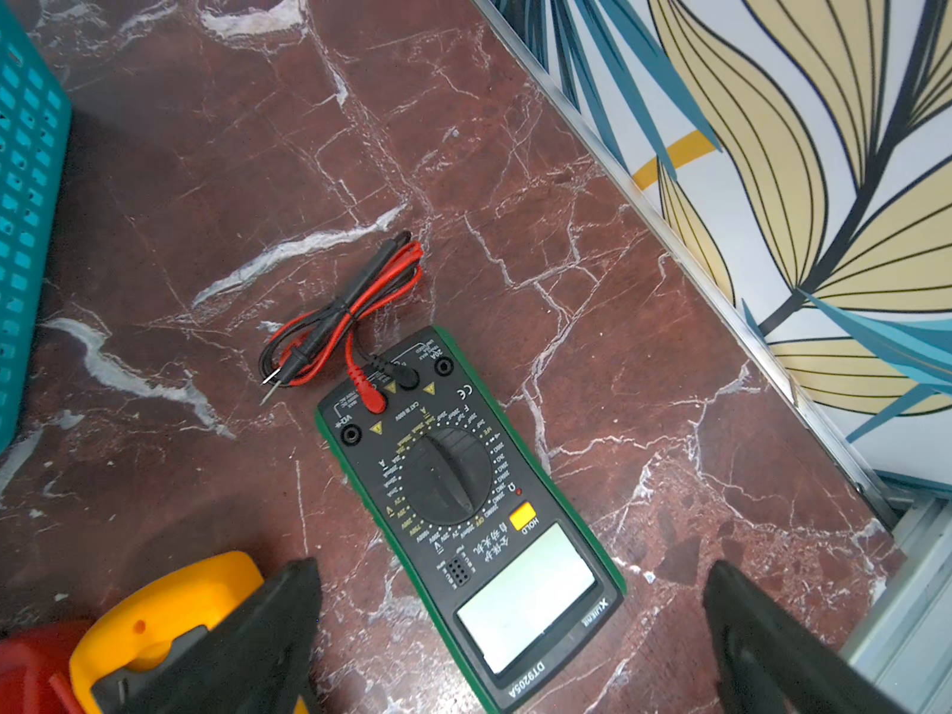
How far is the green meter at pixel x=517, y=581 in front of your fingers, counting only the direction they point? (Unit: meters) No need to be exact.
0.07 m
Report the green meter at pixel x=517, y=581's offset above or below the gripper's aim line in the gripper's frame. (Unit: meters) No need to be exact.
down by 0.10 m
